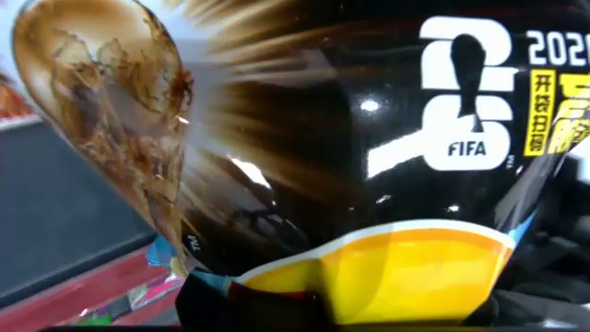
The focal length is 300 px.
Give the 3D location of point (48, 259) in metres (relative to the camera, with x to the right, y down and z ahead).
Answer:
(-0.199, 0.072, 0.242)

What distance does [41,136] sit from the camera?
0.941ft

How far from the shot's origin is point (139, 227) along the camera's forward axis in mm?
271

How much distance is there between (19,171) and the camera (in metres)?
0.27

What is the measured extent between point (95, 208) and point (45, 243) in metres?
0.04

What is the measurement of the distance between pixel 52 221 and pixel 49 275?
45mm

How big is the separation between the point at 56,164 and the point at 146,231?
0.11 meters

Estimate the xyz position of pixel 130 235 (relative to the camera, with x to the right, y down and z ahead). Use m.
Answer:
(-0.145, 0.057, 0.265)

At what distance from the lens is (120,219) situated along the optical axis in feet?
0.89

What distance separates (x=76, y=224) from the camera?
0.26 metres

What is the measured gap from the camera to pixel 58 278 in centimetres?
23.9

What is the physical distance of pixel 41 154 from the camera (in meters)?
0.28

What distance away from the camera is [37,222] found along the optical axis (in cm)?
25.3

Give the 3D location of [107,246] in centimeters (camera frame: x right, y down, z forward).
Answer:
(-16.0, 6.5, 25.6)

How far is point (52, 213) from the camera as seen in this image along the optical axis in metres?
0.26
